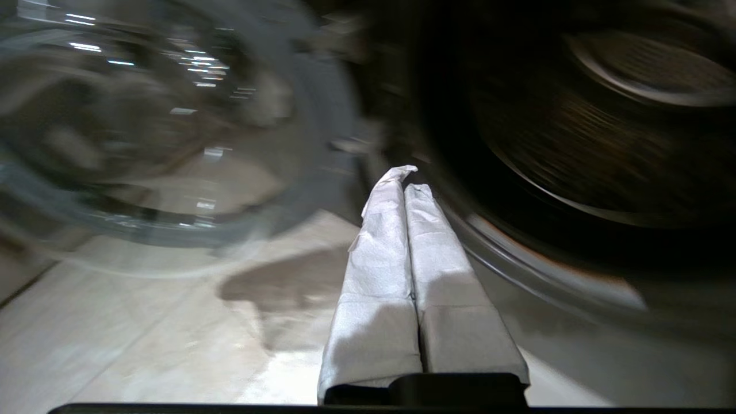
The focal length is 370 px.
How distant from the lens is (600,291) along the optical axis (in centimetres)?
50.7

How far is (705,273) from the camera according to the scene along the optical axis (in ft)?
1.427

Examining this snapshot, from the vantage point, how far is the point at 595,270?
1.655 feet

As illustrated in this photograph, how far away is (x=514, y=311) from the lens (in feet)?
2.181

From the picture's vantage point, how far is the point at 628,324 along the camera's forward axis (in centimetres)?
48.6

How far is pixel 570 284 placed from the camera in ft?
1.766

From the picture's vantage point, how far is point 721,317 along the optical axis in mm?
407

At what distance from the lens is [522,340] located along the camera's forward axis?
28.47 inches
